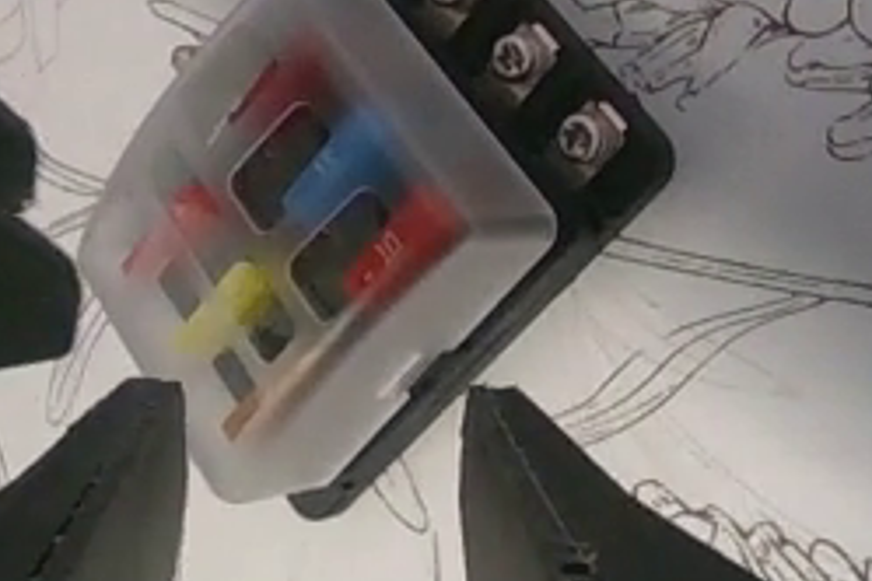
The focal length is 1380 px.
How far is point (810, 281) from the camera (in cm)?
17.3
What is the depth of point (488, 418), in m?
0.129
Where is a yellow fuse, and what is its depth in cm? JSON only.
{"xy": [239, 302], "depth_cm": 19.2}
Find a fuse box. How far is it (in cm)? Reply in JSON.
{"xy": [386, 162], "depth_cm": 17.9}
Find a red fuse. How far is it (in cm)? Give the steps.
Pixel: (411, 243)
Opposite edges: (350, 301), (446, 204)
Span in pixels = sqrt((446 - 350)**2 + (301 - 204)**2) = 136 px
Physical span ~ 1.9 cm
Distance from the camera = focal length * physical span / span in pixels = 1380 * 1.9 / 136 = 19.3 cm
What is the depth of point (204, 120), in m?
0.197
